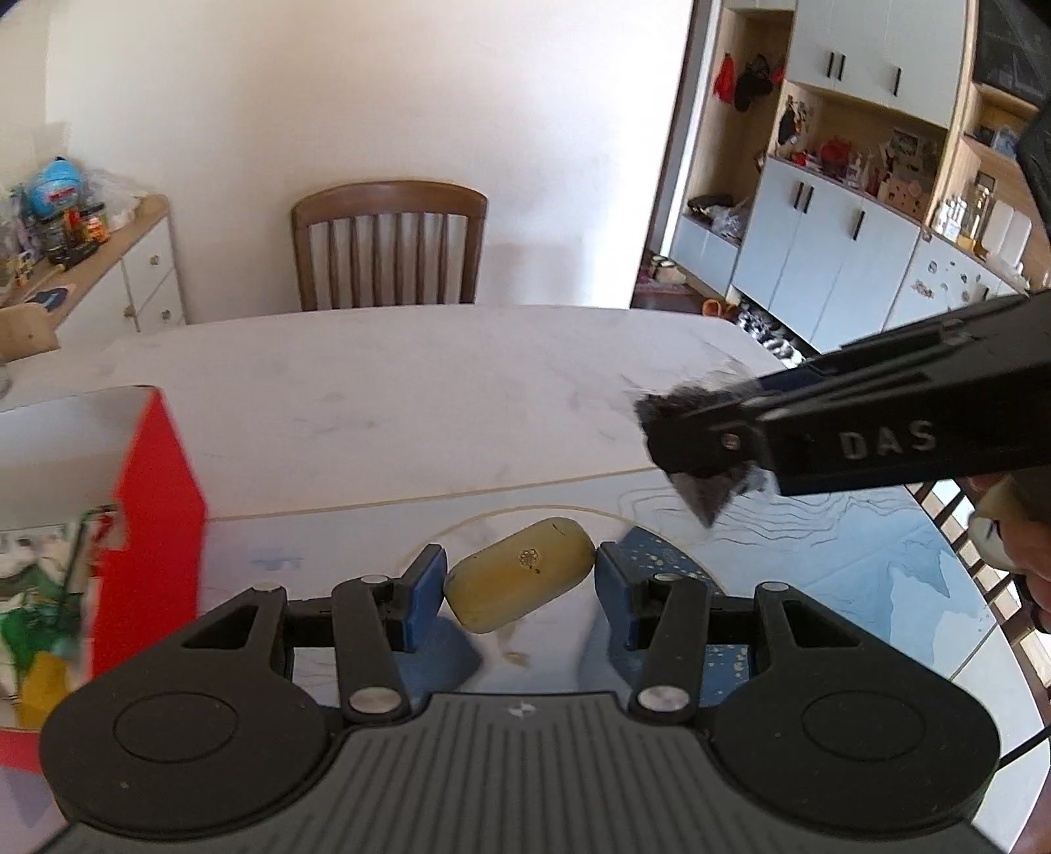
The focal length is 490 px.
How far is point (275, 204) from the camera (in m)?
0.975
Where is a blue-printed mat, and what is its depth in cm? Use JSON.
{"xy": [854, 559], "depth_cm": 35.0}
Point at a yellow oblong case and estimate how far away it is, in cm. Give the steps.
Location: (521, 573)
Edges: (451, 609), (591, 539)
Span in pixels = √((591 − 451)² + (609 − 539)²) = 157 px
Physical span ≈ 4.7 cm
Depth = focal length × physical span ÷ span in pixels = 490 × 4.7 ÷ 157 = 14.7 cm
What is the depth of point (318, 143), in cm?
91.7
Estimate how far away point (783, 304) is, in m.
2.232
